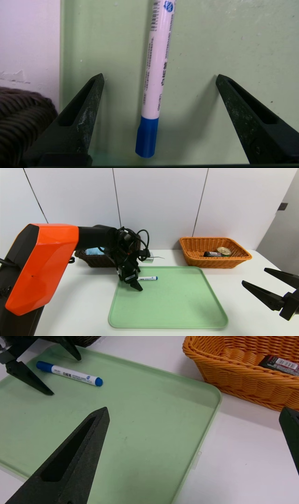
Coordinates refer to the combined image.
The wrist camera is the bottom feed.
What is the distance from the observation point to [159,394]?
0.391 m

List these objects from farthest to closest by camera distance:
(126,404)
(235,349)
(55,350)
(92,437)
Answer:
(55,350) > (235,349) > (126,404) > (92,437)

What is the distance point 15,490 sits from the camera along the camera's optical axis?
0.304m

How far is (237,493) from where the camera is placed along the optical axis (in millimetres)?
268

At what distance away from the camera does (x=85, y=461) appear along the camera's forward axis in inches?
3.57

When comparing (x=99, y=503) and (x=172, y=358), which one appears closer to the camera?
(x=99, y=503)

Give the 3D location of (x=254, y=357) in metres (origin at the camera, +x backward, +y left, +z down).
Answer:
(-0.421, -0.208, -0.123)

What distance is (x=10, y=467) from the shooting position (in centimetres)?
32.7

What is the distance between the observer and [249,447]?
0.308 m

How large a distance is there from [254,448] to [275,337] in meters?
0.238

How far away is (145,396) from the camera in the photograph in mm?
390

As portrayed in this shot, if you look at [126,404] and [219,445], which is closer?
[219,445]

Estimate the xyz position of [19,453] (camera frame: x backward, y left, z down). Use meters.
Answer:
(-0.340, 0.185, 0.048)

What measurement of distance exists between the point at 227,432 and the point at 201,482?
0.094 m

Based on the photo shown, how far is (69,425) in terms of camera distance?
0.366 metres

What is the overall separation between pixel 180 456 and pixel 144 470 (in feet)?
0.177

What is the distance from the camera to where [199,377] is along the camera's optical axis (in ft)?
1.360

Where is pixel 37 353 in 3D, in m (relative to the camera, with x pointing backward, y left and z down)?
(-0.508, 0.239, -0.143)

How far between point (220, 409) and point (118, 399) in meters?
0.174

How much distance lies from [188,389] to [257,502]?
0.709 ft

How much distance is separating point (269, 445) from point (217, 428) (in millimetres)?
79

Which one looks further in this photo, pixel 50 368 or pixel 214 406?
pixel 50 368

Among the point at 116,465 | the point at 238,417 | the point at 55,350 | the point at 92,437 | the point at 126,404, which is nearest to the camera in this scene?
the point at 92,437
